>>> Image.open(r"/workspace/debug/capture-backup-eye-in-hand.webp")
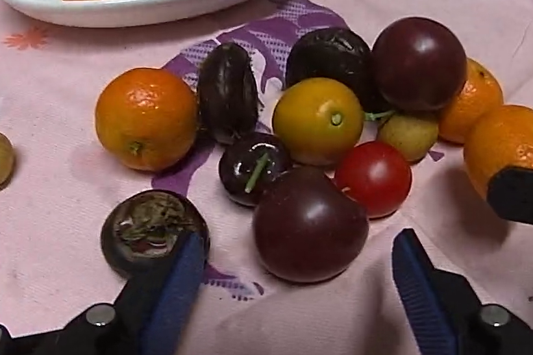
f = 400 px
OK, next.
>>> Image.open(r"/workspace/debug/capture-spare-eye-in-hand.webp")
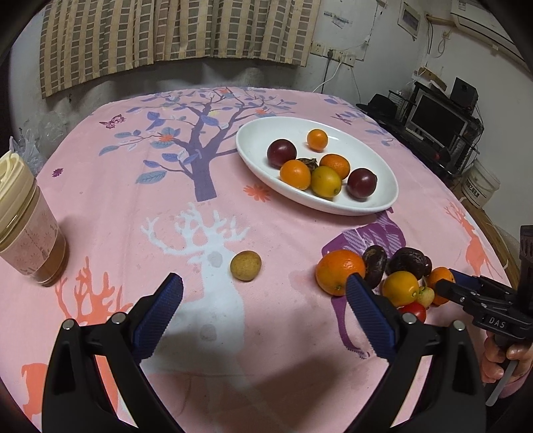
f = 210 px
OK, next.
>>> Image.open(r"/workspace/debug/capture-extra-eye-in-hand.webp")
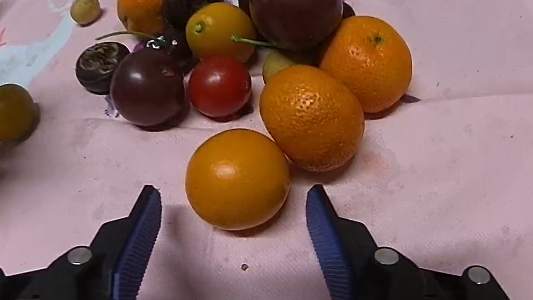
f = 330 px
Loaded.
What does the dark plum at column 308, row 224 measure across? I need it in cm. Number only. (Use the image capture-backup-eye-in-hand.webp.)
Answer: 4
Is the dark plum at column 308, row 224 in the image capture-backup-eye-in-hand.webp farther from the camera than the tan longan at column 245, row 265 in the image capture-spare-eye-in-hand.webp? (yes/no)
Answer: no
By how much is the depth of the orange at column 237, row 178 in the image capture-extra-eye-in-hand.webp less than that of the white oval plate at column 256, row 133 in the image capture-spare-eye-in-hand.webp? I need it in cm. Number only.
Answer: 21
